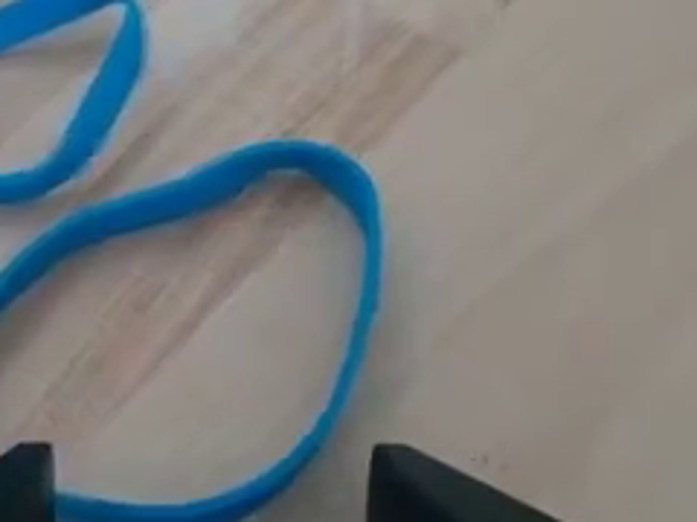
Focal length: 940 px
How far away does the surface at x=265, y=378 sit from the point where this was shot? (in inches)
5
Depth estimate for the surface at x=187, y=456, please. (in inches)
5
The surface at x=91, y=158 or the surface at x=521, y=419, which one's closer?
surface at x=521, y=419
what depth is the surface at x=361, y=65 at
(in inches)
6
Checking: how far is the surface at x=242, y=178 from my camera right now? (in inches)
6
